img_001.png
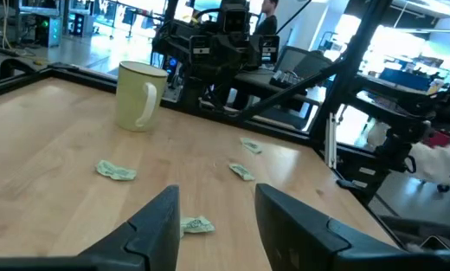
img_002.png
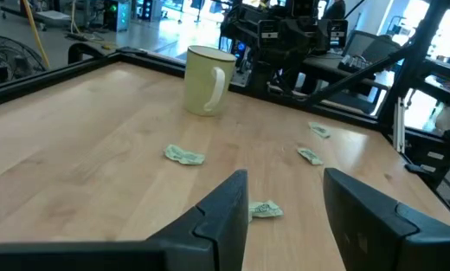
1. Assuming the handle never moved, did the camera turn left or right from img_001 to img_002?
left
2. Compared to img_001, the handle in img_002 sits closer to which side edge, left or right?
right
